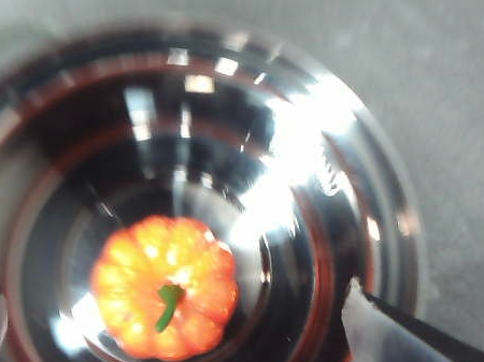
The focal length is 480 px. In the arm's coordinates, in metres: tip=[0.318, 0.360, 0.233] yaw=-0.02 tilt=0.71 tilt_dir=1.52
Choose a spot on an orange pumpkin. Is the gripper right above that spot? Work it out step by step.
Orange pumpkin: at (165, 287)
Going straight down, the gripper lands at: (167, 329)
Offset right in the picture ≈ -0.001 m
Offset up in the picture ≈ 0.020 m
Picture right, in the arm's axes = (cos(yaw), sin(yaw)) = (cos(-0.02), sin(-0.02)) = (1.000, -0.020)
Picture up, in the arm's axes = (-sin(yaw), cos(yaw)) = (0.020, 1.000)
Move = offset right × picture right + offset up × picture up = -0.001 × (1.000, -0.020) + 0.020 × (0.020, 1.000) = (-0.001, 0.020) m
New position = tip + move = (0.318, 0.360) + (-0.001, 0.020) = (0.317, 0.380) m
Distance to move = √((-0.001)² + 0.020²) = 0.02002 m
Lined up (within 0.02 m)? 0.02002 ≥ 0.02, so no
